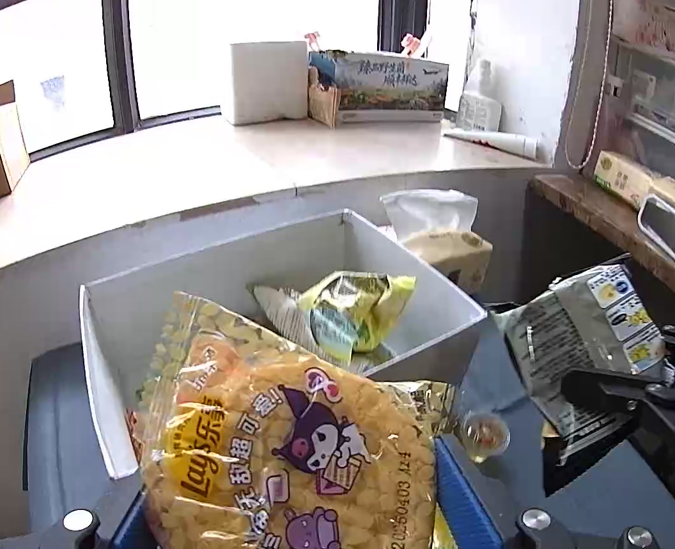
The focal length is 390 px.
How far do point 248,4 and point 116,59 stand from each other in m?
0.34

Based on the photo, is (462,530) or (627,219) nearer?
(462,530)

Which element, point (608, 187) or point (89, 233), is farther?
point (608, 187)

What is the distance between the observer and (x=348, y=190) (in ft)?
1.64

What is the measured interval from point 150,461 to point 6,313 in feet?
1.39

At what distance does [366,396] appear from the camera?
0.11 meters

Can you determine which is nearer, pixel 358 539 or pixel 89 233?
pixel 358 539

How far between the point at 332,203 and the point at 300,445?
428mm

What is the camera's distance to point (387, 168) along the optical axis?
0.54 meters

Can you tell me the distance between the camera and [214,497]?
7.5cm

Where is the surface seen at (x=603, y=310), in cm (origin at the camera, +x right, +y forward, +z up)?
(13.0, 15.9, -1.2)

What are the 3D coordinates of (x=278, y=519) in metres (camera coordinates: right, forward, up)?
(-0.013, 0.078, -0.057)

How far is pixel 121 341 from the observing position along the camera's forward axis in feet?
1.12

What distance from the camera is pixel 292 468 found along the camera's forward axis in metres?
0.09

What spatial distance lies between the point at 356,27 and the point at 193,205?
2.770ft

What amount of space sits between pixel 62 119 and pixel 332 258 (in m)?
0.76

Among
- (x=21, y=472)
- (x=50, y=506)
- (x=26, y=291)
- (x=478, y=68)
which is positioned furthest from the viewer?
(x=478, y=68)

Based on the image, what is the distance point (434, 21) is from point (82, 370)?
1.11 metres

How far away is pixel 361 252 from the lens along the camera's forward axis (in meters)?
0.43

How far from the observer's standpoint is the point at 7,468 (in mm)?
410

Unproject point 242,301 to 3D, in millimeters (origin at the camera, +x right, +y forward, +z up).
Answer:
(-99, 402, -27)

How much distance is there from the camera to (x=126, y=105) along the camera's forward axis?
749mm

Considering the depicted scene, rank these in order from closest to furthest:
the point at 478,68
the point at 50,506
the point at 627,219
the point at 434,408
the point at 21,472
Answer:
the point at 434,408, the point at 50,506, the point at 21,472, the point at 627,219, the point at 478,68
